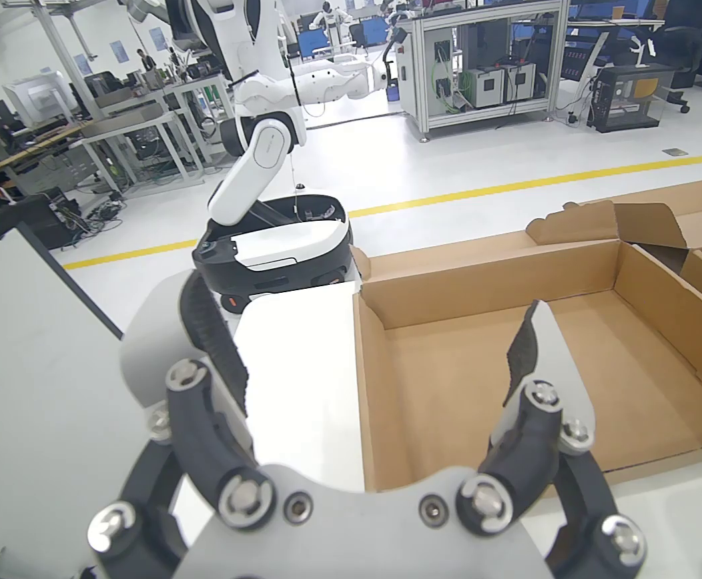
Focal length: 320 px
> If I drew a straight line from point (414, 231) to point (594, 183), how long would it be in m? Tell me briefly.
Roughly 1.18 meters in a straight line.
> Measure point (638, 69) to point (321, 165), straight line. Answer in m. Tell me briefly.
Somewhere around 2.63 meters.
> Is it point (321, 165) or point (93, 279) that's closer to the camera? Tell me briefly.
That would be point (93, 279).
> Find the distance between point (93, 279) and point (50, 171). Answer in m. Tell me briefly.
Roughly 1.94 meters.
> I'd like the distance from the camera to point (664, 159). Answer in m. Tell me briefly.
1.91 meters.
